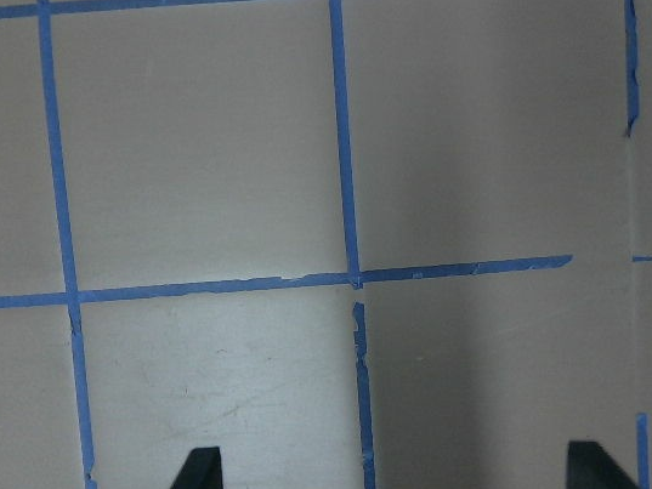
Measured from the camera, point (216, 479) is 14cm away.
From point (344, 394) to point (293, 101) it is 25cm.
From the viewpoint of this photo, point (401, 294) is 48cm away.
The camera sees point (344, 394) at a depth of 49cm.
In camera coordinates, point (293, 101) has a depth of 47cm.
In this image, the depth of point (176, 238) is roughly 48cm.
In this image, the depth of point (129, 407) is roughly 49cm.
